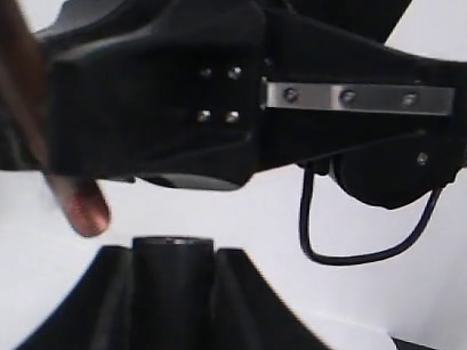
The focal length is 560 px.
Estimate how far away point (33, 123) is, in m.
0.096
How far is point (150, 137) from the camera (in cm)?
11.9
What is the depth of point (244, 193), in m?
0.717
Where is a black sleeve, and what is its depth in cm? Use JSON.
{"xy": [171, 334], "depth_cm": 10.3}
